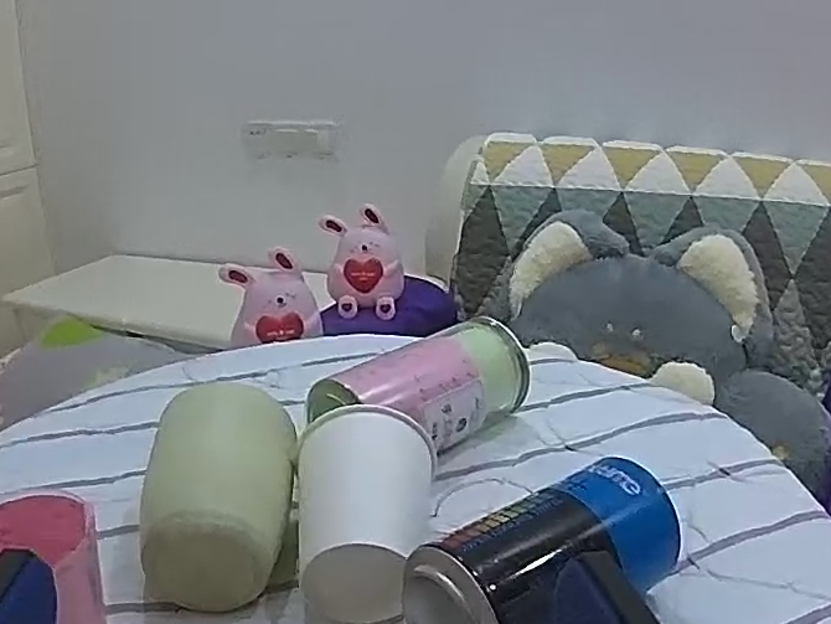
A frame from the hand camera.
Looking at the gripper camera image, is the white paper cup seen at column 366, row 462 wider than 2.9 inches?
No
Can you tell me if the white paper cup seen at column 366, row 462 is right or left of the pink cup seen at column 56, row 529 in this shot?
Right
